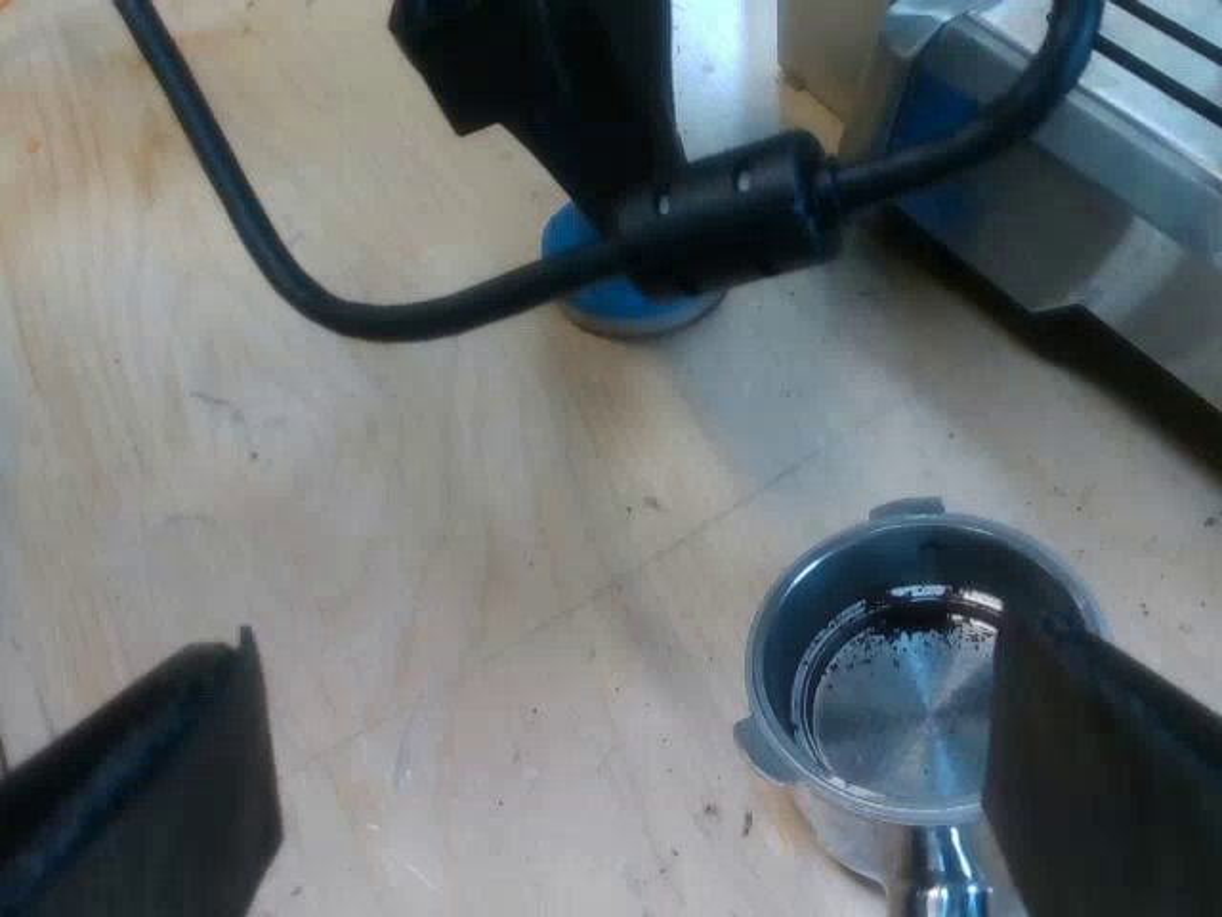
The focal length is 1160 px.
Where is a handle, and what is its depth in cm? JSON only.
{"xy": [940, 883], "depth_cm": 18.7}
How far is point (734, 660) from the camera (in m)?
0.241
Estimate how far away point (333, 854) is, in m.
0.227
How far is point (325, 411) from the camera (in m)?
0.296
